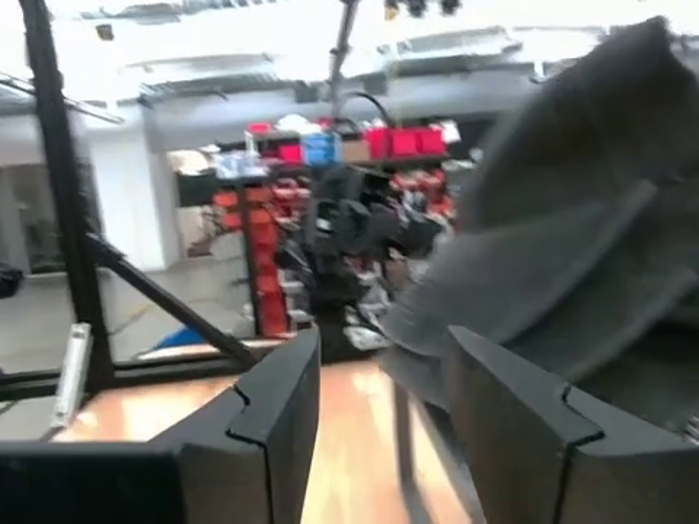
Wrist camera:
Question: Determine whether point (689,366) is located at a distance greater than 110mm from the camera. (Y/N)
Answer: Y

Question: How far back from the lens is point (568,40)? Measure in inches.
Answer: About 197.5in

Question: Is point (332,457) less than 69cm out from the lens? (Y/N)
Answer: Y

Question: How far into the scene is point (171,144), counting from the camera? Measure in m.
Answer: About 5.105m

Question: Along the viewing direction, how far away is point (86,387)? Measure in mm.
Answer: About 690mm

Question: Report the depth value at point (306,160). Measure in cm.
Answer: About 228.1cm

